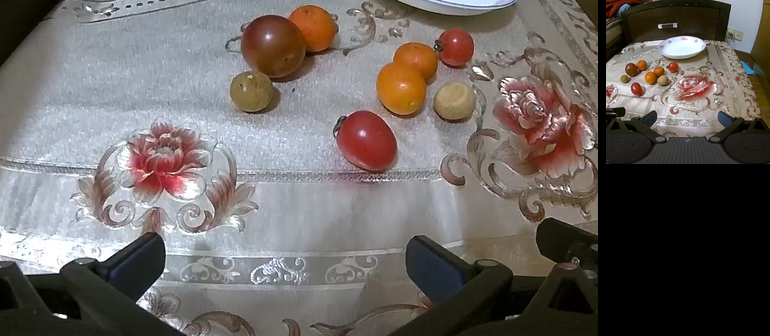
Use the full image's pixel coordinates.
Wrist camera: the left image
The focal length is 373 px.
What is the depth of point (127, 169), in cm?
20.0
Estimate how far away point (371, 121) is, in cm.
19.6
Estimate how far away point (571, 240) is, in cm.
12.0
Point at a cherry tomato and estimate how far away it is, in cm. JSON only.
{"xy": [456, 48], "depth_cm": 24.3}
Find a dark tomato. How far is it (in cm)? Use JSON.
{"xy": [273, 45], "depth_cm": 21.9}
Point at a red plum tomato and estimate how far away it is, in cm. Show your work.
Pixel: (367, 140)
Opposite edges: (348, 115), (385, 170)
Span in pixels = sqrt((385 - 348)^2 + (170 - 115)^2) = 66 px
Real span: about 3.7 cm
Distance from the camera = focal length * real span / span in pixels = 373 * 3.7 / 66 = 20.9 cm
